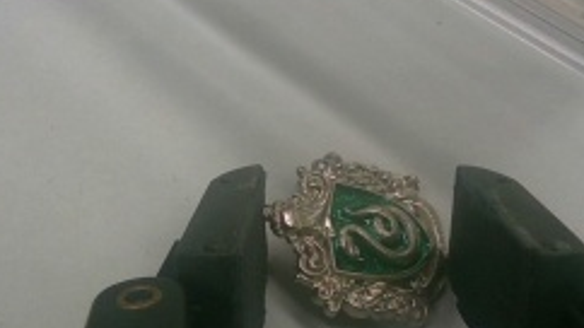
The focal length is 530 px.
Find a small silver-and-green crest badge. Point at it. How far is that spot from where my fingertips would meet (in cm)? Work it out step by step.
Where the fingertips would meet: at (364, 244), depth ≈ 11.2 cm
Small silver-and-green crest badge: at (365, 242), depth ≈ 10.0 cm
Ahead = object depth - fingertip depth = 10.0 - 11.2 = -1.2 cm
Right of the fingertips ≈ -0.1 cm
Down from the fingertips ≈ -0.1 cm
Total distance = √(ahead² + right² + down²) = √((-1.2)² + (-0.1)² + (-0.1)²) = 1.2 cm
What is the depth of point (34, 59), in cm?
13.1
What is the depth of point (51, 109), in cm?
12.4
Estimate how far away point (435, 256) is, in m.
0.106
